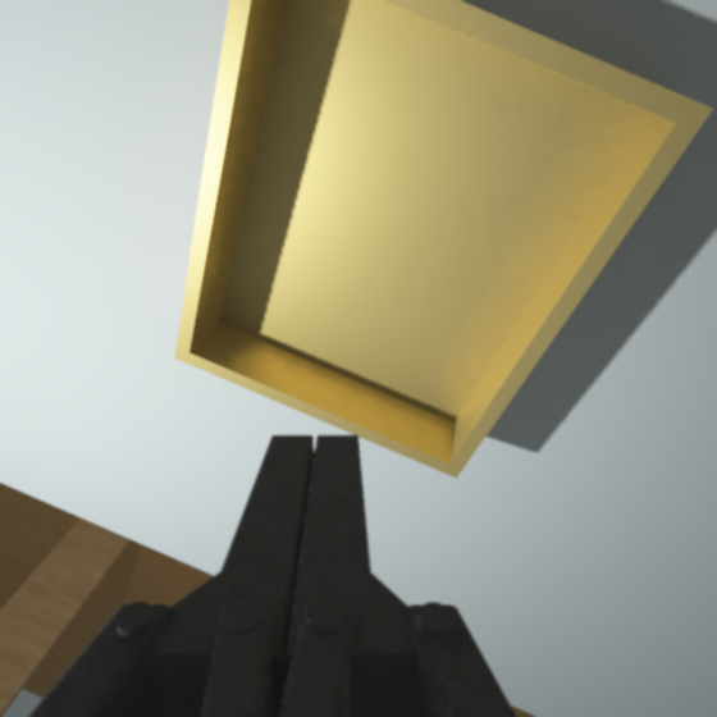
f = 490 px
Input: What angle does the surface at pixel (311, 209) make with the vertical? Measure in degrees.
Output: 90 deg.
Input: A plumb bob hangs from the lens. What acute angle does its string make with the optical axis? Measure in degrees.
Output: 34 deg.
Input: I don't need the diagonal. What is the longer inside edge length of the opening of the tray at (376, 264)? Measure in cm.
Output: 20 centimetres.
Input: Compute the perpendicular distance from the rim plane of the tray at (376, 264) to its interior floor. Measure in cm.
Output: 4 centimetres.
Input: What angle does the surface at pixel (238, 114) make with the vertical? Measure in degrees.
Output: 0 deg.
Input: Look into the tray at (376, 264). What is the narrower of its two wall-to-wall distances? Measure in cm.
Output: 17 centimetres.
